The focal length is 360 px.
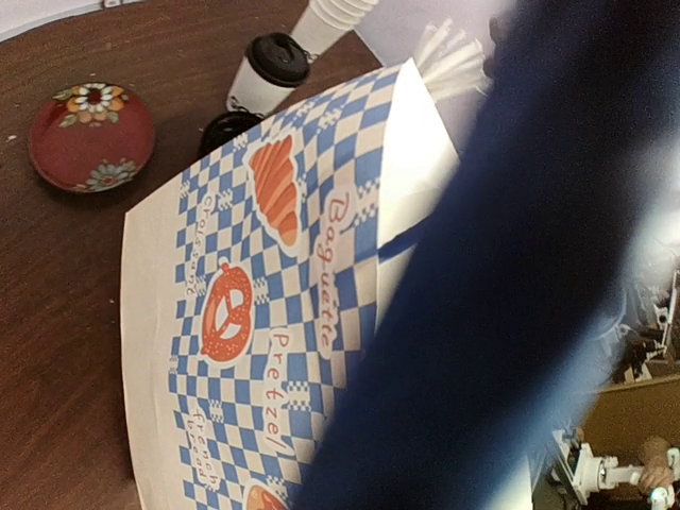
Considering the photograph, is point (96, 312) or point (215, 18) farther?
point (215, 18)

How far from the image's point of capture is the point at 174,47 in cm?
42.9

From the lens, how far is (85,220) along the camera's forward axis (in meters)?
0.312

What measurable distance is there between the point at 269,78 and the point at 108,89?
0.208 meters

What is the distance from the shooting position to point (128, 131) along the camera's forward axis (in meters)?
0.355

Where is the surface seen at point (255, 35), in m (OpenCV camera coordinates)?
(-0.168, -0.411, 0.535)

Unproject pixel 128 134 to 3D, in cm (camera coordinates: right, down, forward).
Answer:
(-26.7, -15.8, 35.5)

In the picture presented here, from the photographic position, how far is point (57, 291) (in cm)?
27.8

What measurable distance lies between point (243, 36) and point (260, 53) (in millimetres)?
220

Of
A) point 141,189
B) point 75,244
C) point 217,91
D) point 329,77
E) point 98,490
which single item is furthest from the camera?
point 329,77

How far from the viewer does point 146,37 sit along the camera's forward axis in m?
0.401

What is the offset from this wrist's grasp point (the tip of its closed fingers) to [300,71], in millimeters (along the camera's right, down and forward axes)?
(-63, -294, 305)

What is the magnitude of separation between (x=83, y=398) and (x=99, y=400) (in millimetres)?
17

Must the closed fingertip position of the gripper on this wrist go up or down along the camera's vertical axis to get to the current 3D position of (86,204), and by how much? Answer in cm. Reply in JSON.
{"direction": "up", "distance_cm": 12.0}

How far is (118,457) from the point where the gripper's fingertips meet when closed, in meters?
0.321

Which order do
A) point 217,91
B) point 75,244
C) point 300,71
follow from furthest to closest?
point 217,91, point 300,71, point 75,244

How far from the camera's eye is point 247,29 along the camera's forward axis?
52.7 cm

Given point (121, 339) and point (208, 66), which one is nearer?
point (121, 339)

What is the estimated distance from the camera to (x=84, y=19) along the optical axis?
34.1 cm

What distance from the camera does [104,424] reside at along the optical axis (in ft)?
0.892

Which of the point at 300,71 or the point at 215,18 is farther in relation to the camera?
the point at 215,18

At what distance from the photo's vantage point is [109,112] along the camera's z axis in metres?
0.344

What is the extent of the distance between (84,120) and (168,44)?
0.196 meters

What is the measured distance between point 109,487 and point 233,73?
0.570 m

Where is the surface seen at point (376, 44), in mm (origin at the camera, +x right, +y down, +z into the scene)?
(68, -562, 789)

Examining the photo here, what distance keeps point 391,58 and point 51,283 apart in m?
0.850
